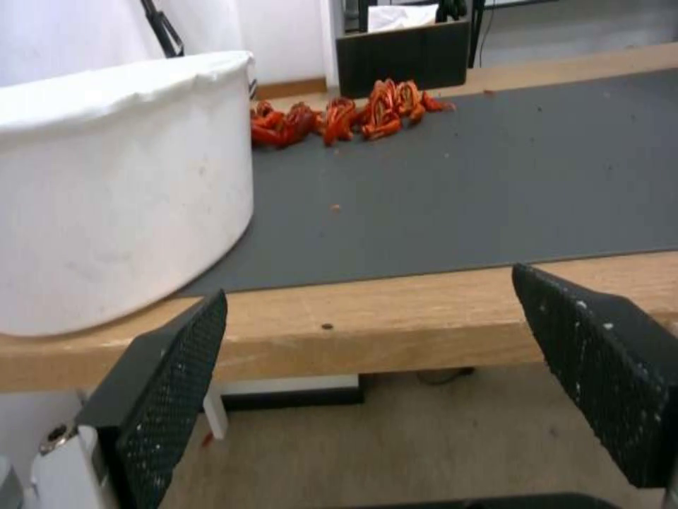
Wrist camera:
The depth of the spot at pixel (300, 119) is 42.5 cm.
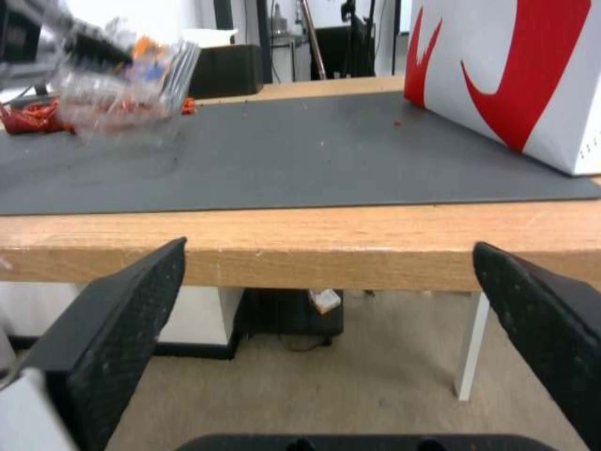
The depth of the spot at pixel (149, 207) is 22.5 cm.
